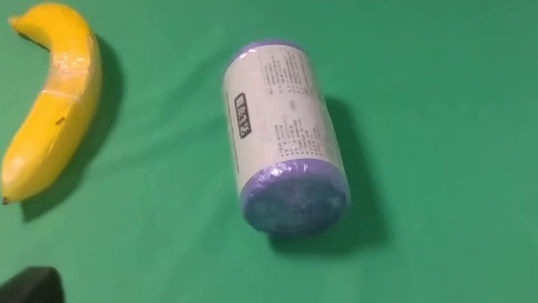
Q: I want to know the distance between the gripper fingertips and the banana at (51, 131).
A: approx 369 mm
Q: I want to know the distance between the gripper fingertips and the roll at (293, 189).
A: approx 272 mm
